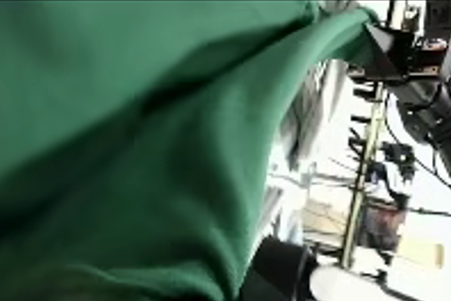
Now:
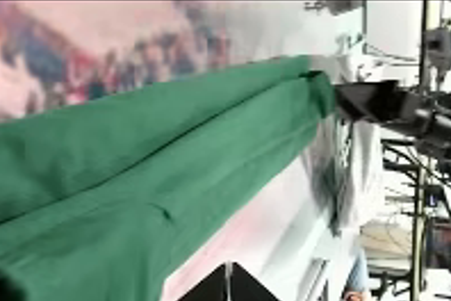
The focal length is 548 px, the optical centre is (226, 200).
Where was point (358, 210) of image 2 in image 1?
[321, 142]
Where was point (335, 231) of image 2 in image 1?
[293, 164]
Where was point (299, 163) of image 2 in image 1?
hidden
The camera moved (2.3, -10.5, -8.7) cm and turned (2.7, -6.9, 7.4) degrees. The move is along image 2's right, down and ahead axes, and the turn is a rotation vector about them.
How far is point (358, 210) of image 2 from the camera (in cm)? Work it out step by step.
Same point in image 1: (321, 142)
Lens distortion: small
Corrected for the turn = (321, 142) rotated by (-2.7, 6.9, -7.4) degrees = (383, 150)
Disparity in y = 150 - 210 = -60 px
Pixels from centre = 150 - 200 = -50 px
Depth = (focal length * move down - pixels from centre * move ahead) / disparity = (548 * (-10.5) - (-50) * (-8.7)) / (-60) = (-5754 - 435) / (-60) = -6189 / (-60) = 103.2 cm
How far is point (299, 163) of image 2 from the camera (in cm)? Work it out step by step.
Same point in image 1: hidden, so can't triangulate
Estimated depth ≈ 83.5 cm
